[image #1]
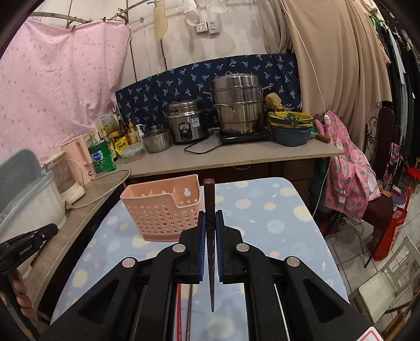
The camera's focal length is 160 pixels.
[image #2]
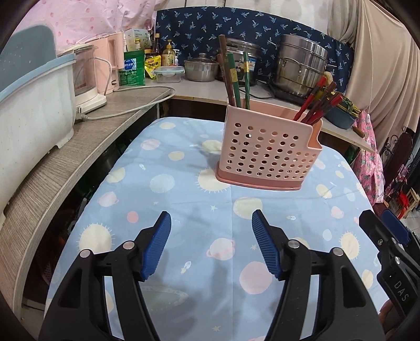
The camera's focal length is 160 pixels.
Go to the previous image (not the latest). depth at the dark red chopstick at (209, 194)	11 centimetres
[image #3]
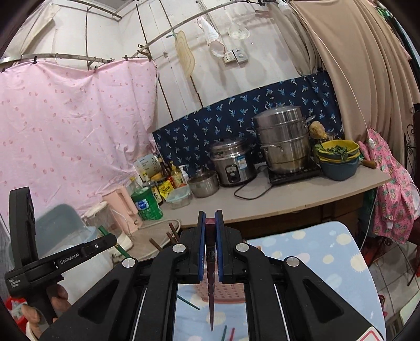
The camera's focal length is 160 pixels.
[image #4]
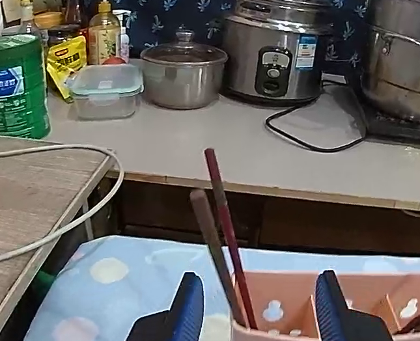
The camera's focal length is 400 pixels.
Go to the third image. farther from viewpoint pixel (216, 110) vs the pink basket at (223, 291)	pixel (216, 110)
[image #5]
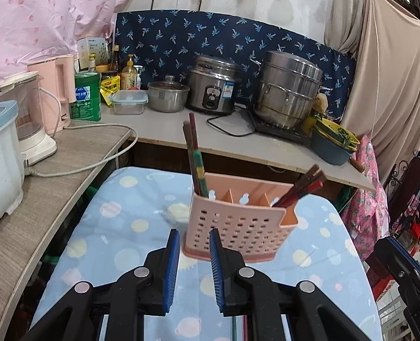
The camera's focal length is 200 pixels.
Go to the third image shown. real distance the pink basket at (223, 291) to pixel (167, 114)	134 centimetres
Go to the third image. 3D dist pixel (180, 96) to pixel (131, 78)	44 centimetres
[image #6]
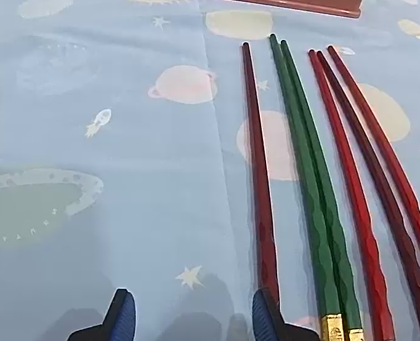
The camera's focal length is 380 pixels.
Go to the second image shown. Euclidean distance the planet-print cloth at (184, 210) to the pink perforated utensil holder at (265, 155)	16 centimetres
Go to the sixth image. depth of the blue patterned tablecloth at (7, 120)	19 centimetres
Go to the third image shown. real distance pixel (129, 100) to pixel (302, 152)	118 centimetres
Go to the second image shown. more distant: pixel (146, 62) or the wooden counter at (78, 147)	pixel (146, 62)
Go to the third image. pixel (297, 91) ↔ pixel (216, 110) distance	60 centimetres
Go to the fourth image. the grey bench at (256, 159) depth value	68 centimetres
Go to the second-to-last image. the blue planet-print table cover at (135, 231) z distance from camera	36 centimetres
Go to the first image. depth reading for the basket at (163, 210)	34 centimetres
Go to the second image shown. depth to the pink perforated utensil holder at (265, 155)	26 centimetres
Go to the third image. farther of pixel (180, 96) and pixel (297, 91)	pixel (180, 96)
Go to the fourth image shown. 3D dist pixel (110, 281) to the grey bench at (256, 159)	33 centimetres
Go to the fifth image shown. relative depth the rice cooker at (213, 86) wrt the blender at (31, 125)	42 centimetres
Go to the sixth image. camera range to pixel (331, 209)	17 centimetres
